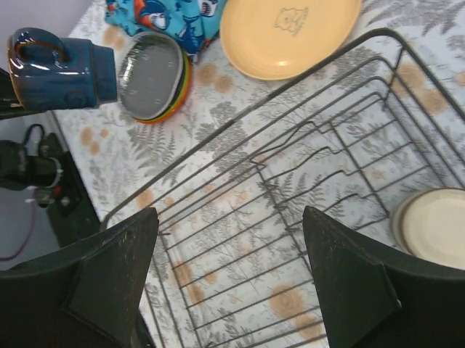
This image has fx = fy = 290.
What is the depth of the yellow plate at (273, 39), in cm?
42.0
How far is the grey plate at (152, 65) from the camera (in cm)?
47.7
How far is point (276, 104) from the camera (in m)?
0.409
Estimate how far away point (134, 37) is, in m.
0.495
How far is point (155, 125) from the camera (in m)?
0.510
